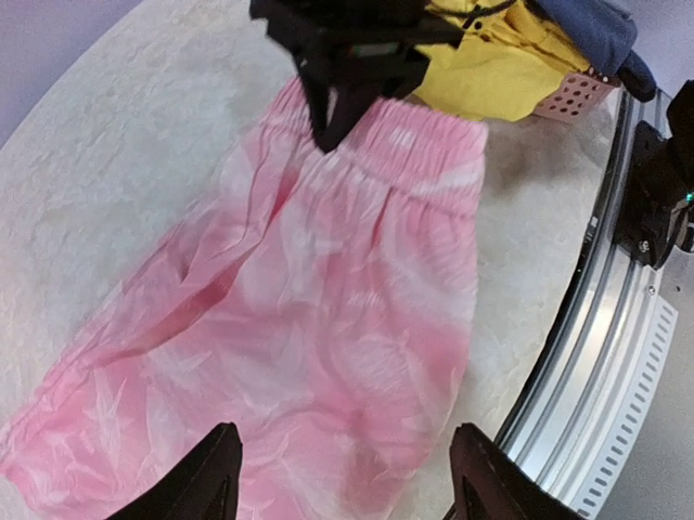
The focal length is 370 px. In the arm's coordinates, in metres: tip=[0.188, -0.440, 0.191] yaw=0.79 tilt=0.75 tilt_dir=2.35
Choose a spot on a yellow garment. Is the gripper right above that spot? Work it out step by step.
Yellow garment: pixel (514, 60)
Spot straight below the gripper: (343, 402)
Error right in the image ≈ 0.140 m
Error up in the image ≈ 0.253 m
Image right, in the arm's axes = (cos(yaw), sin(yaw)) = (cos(0.79), sin(0.79)) = (0.704, 0.710)
Image up, in the arm's axes = (-sin(yaw), cos(yaw)) = (-0.710, 0.704)
Move = error right · image right + error up · image up = 0.140 · (0.704, 0.710) + 0.253 · (-0.710, 0.704) = (-0.081, 0.278) m
New position = tip + move = (0.188, -0.440) + (-0.081, 0.278) = (0.107, -0.162) m
Distance to move = √((-0.081)² + 0.278²) = 0.290 m
Lined up (within 0.02 m)? 0.290 ≥ 0.02, so no
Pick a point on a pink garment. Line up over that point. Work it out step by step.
Pink garment: pixel (299, 313)
Spot straight below the gripper: (343, 402)
Error right in the image ≈ -0.032 m
Error up in the image ≈ 0.063 m
Image right, in the arm's axes = (cos(yaw), sin(yaw)) = (cos(0.79), sin(0.79)) = (0.704, 0.710)
Image up, in the arm's axes = (-sin(yaw), cos(yaw)) = (-0.710, 0.704)
Move = error right · image right + error up · image up = -0.032 · (0.704, 0.710) + 0.063 · (-0.710, 0.704) = (-0.067, 0.022) m
New position = tip + move = (0.188, -0.440) + (-0.067, 0.022) = (0.121, -0.418) m
Distance to move = √((-0.067)² + 0.022²) = 0.071 m
Lined up already (within 0.02 m)? 0.071 ≥ 0.02, so no
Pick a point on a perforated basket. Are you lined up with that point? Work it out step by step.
Perforated basket: pixel (581, 92)
Spot straight below the gripper: (343, 402)
Error right in the image ≈ 0.239 m
Error up in the image ≈ 0.268 m
Image right, in the arm's axes = (cos(yaw), sin(yaw)) = (cos(0.79), sin(0.79)) = (0.704, 0.710)
Image up, in the arm's axes = (-sin(yaw), cos(yaw)) = (-0.710, 0.704)
Move = error right · image right + error up · image up = 0.239 · (0.704, 0.710) + 0.268 · (-0.710, 0.704) = (-0.022, 0.358) m
New position = tip + move = (0.188, -0.440) + (-0.022, 0.358) = (0.166, -0.082) m
Distance to move = √((-0.022)² + 0.358²) = 0.359 m
Lined up (within 0.02 m)? 0.359 ≥ 0.02, so no
